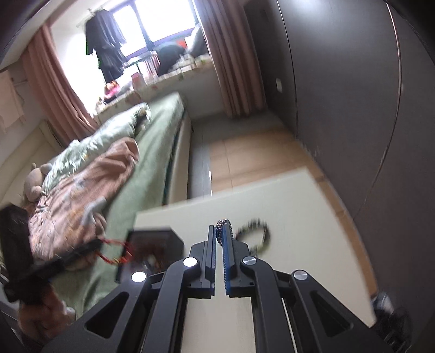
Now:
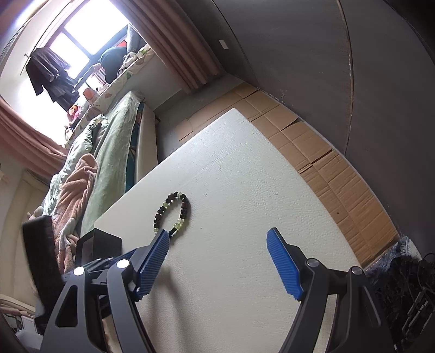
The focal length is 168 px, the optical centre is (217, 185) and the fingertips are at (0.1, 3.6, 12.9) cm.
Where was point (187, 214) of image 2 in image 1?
[266, 240]
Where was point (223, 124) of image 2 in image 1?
[297, 183]
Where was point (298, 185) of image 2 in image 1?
[344, 244]
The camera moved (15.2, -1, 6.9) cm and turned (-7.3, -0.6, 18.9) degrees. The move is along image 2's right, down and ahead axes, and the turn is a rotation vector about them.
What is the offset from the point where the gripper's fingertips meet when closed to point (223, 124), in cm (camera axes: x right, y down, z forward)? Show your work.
In image 1: (297, 183)
Lens distortion: too large to triangulate
Depth ≈ 26.5 cm
Right of the camera ≈ 1.1 cm
Down from the camera ≈ -10.0 cm
Offset = (right, down, depth) - fingertips = (1.1, -10.0, 26.5) - (0.1, 3.6, 12.9) = (1.0, -13.6, 13.6) cm
Between the fingers? no
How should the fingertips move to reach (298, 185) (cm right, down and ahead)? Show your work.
In image 1: (344, 244)
Lens distortion: too large to triangulate
Depth ≈ 15.6 cm
Right of the camera ≈ 8.3 cm
Down from the camera ≈ 0.0 cm
Offset = (right, down, depth) - fingertips = (8.3, 0.0, 15.6) - (0.1, 3.6, 12.9) = (8.2, -3.6, 2.7) cm
Between the fingers? no
